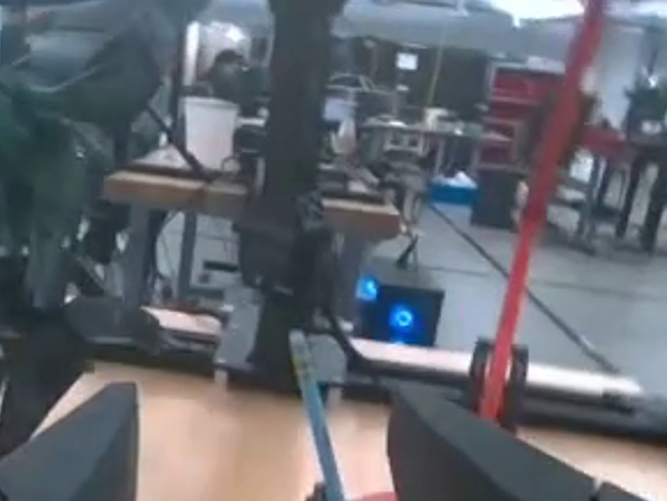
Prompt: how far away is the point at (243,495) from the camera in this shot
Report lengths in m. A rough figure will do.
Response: That's 0.52 m.

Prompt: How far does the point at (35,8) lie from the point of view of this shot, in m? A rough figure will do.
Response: It's about 0.48 m away.

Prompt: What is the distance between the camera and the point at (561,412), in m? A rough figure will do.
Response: 0.74 m from the camera.

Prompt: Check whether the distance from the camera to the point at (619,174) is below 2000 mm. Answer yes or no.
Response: no

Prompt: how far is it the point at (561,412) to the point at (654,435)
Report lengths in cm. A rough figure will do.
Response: It's about 8 cm.

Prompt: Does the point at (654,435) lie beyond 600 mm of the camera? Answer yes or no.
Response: yes

